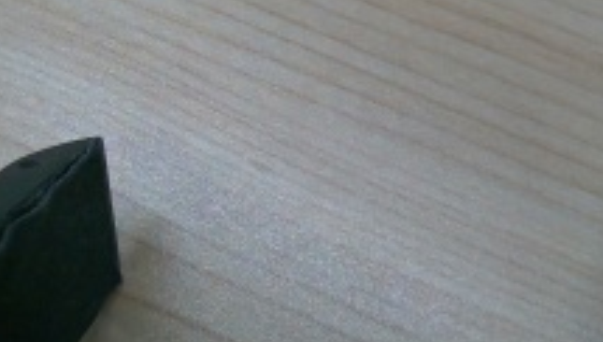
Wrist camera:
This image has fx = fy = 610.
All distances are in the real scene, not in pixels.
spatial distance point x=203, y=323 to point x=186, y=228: 0.015 m
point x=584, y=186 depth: 0.098 m
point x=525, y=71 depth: 0.106 m
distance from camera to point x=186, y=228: 0.101 m
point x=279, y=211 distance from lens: 0.101 m
